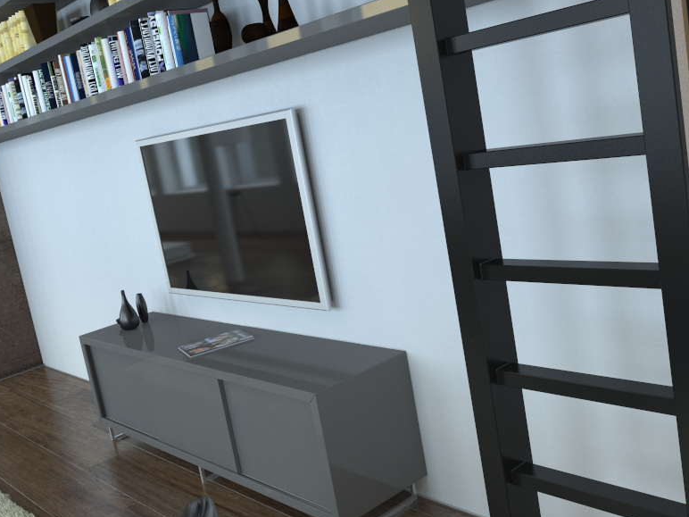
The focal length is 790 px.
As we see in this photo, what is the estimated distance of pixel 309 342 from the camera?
330 centimetres

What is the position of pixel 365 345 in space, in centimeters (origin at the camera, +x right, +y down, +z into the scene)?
(8, 34, 313)

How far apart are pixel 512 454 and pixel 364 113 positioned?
1321mm

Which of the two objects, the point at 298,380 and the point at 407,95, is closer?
the point at 407,95

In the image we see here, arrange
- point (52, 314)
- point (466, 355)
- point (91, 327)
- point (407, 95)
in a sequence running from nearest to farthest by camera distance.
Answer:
point (466, 355), point (407, 95), point (91, 327), point (52, 314)

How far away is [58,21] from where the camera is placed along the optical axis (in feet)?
14.5

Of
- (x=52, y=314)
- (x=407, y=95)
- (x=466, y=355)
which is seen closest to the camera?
(x=466, y=355)

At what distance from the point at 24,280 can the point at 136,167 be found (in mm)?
2352

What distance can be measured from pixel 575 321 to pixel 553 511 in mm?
686

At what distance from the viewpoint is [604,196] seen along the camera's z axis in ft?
7.24

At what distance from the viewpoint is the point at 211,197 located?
3583mm

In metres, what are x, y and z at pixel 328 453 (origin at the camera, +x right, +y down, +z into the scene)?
(-0.05, 0.67, 2.72)

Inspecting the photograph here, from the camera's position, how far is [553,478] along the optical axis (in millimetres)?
1956

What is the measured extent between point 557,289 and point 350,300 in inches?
37.6

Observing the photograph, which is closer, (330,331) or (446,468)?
(446,468)

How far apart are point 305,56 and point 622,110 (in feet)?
4.18

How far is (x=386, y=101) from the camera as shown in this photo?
271 cm

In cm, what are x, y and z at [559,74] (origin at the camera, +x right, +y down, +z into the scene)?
(59, -51, 221)

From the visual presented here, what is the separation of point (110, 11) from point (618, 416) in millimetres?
2412

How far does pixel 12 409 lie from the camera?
5138 mm

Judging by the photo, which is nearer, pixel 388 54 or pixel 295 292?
pixel 388 54

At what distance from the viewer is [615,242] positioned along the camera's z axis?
2220 millimetres

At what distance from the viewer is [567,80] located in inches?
86.6
